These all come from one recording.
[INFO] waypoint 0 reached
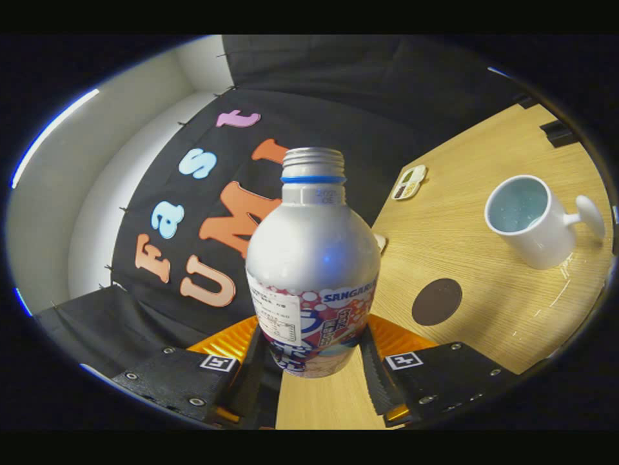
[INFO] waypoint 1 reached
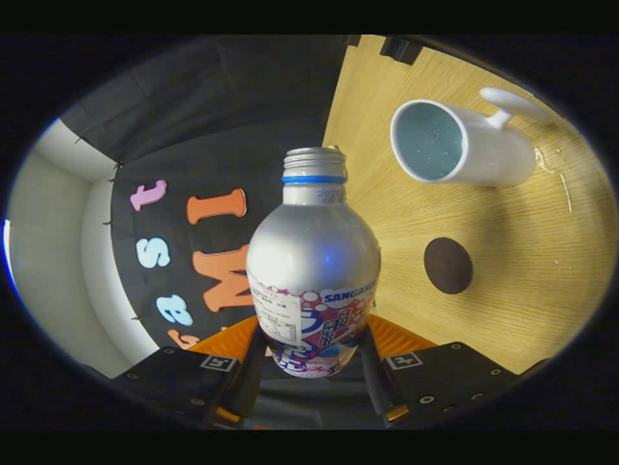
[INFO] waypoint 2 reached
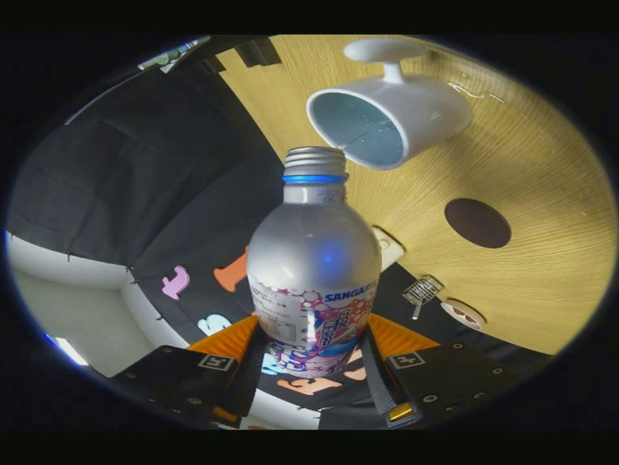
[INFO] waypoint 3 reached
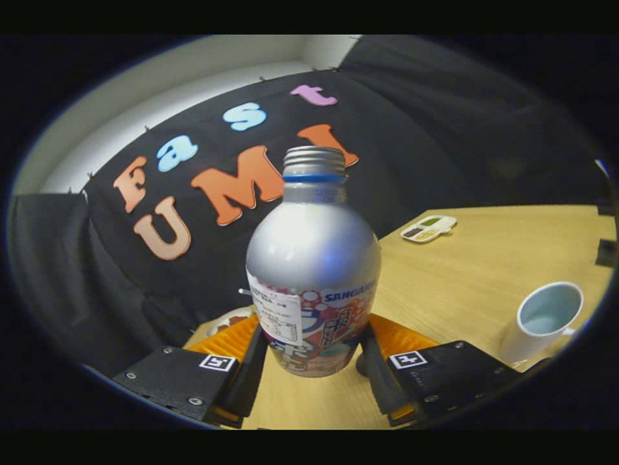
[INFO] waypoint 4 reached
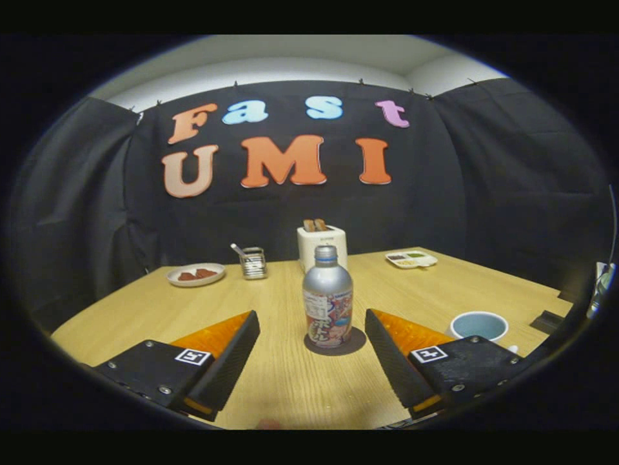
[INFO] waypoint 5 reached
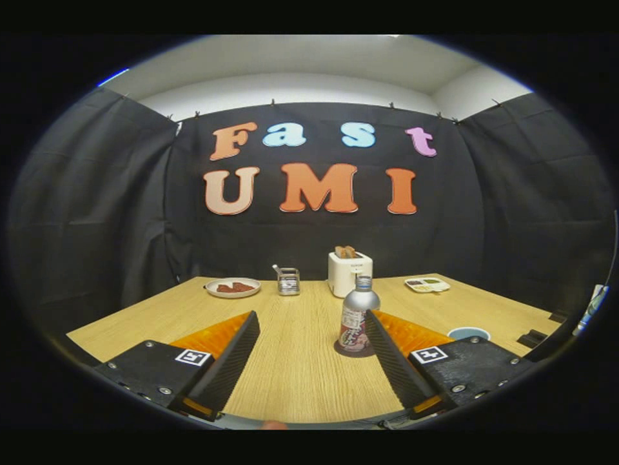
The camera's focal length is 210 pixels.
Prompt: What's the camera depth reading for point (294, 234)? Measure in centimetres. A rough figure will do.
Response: 85

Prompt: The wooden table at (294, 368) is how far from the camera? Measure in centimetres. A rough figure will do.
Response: 27

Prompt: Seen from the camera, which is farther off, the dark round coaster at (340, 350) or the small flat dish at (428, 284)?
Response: small flat dish

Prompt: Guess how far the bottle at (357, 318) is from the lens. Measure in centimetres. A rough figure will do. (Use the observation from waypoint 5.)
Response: 29

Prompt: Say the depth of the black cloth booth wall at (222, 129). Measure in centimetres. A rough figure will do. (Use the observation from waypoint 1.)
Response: 69

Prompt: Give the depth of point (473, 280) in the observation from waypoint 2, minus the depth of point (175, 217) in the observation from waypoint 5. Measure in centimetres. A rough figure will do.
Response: -60

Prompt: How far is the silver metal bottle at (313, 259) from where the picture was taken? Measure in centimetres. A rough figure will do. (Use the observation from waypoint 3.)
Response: 8

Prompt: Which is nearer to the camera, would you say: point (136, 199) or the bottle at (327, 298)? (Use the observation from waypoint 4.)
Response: bottle at (327, 298)

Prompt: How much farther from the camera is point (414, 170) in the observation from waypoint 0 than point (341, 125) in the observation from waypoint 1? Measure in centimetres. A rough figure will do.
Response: 10

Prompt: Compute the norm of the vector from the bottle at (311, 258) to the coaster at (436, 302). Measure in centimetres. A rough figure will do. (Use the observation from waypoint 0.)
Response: 22

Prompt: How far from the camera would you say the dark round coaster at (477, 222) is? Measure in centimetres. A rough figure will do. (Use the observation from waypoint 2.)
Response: 15

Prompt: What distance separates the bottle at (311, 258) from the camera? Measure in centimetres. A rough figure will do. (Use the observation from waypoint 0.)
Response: 8

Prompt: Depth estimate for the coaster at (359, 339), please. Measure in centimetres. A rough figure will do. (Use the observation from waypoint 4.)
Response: 25

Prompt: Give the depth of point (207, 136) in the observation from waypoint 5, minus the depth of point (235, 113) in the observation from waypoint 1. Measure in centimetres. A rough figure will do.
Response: 23

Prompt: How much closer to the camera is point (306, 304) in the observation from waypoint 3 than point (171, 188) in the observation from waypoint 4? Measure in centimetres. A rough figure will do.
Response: 63

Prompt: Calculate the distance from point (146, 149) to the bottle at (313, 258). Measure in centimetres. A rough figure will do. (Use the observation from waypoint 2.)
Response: 66

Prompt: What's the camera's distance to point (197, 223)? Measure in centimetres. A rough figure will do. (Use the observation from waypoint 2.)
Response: 77

